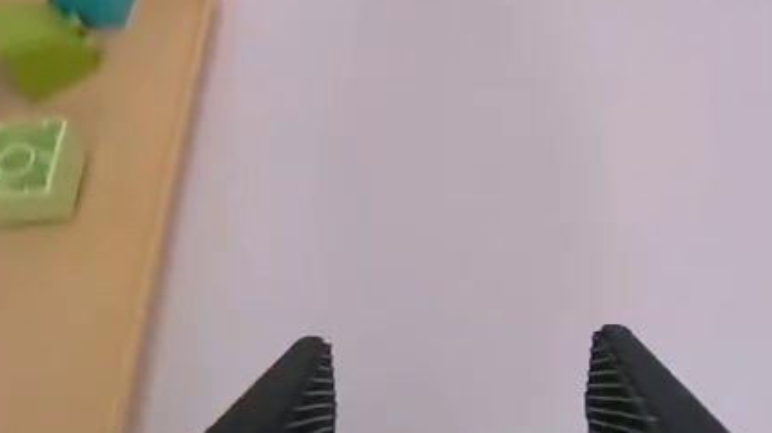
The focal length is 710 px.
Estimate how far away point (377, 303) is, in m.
0.25
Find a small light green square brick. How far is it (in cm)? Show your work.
Location: (26, 171)
Endpoints: (21, 120), (26, 223)
Apparent size = sqrt((26 - 21)^2 + (223 - 120)^2) = 103 px
True size: about 3.8 cm
Depth = focal length * true size / apparent size = 710 * 3.8 / 103 = 26.2 cm
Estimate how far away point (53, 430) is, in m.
0.22
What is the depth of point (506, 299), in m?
0.25
